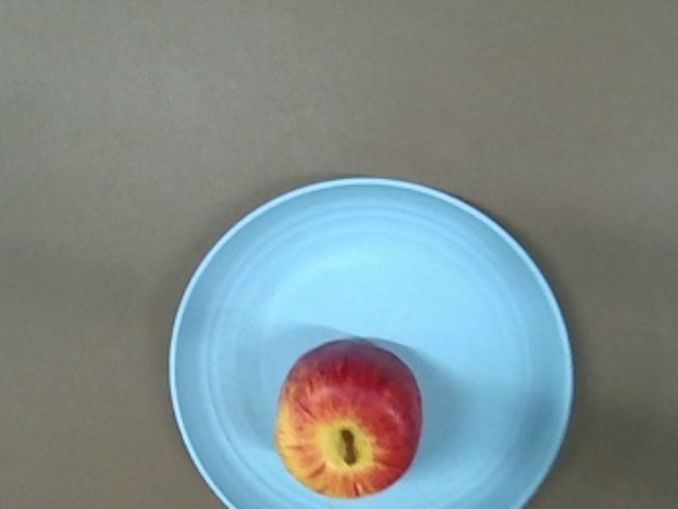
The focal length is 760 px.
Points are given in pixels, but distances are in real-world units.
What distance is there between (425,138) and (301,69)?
71mm

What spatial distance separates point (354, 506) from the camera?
395 mm

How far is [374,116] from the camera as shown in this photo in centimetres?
38.4

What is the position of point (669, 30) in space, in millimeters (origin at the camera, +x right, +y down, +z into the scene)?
(155, -105, 362)

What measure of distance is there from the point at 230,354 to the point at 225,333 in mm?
12

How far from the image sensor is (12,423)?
0.428m

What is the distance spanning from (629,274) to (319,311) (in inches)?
6.15

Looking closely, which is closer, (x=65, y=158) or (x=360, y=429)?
(x=360, y=429)

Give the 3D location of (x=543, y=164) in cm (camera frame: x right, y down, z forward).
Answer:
(10.0, -4.4, 37.6)

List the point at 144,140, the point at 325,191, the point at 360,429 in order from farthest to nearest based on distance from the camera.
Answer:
the point at 144,140
the point at 325,191
the point at 360,429

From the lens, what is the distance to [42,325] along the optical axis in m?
0.419

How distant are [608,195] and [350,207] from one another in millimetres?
126

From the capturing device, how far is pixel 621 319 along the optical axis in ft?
1.244

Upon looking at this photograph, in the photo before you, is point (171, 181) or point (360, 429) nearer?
point (360, 429)

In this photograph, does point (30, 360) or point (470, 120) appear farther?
point (30, 360)

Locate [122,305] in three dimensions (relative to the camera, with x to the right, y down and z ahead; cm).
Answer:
(-11.7, 2.8, 41.2)

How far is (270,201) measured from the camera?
368mm

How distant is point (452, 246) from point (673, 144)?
11.6 centimetres

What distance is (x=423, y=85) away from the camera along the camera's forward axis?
379 mm

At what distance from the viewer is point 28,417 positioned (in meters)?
0.427

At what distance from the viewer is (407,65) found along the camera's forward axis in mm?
379

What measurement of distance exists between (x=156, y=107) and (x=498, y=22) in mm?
176

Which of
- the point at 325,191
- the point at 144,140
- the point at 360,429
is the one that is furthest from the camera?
the point at 144,140
